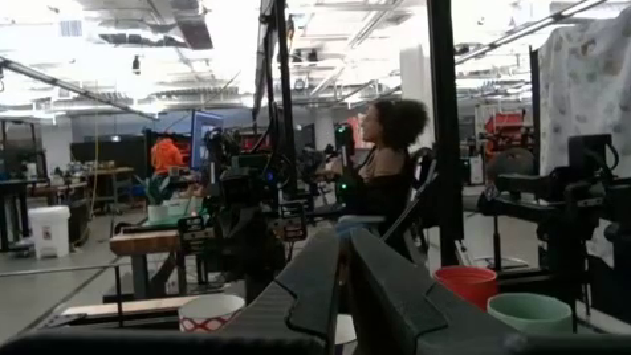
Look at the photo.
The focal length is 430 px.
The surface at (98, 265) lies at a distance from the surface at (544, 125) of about 13.7 ft.
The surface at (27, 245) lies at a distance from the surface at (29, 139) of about 4.2 ft.
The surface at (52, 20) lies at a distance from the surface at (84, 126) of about 4.2 ft.
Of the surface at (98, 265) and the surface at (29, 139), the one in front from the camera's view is the surface at (98, 265).
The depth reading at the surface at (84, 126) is 17.3 ft.
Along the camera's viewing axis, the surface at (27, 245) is 16.2 ft out.
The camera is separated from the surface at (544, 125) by 7.5 ft.
